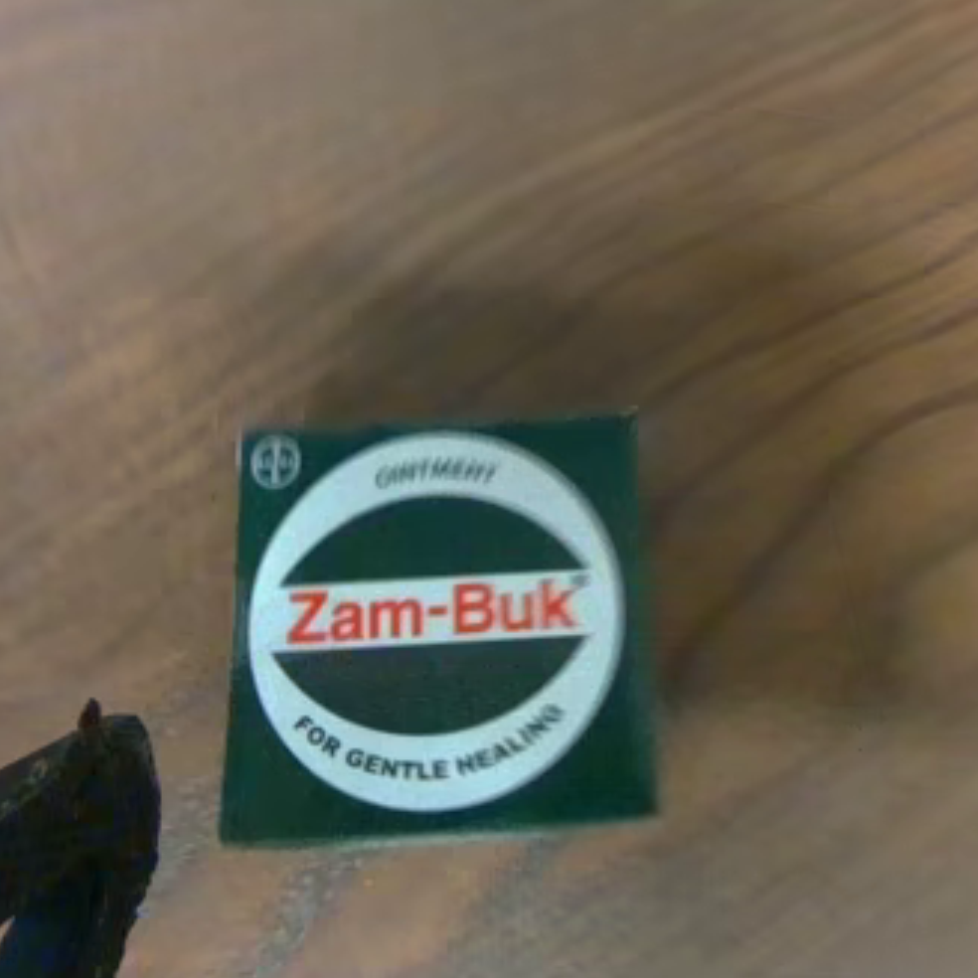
how much do we shift the wrist sideways to center the fingers on the green Zam-Buk ointment box near x=442, y=615
1: 28 millimeters to the right
2: 28 millimeters to the left

2

How far is the green Zam-Buk ointment box near x=442, y=615 beyond where the jaws currently end, along the gripper axis?
1: 152 millimeters
2: 87 millimeters
3: 49 millimeters

3

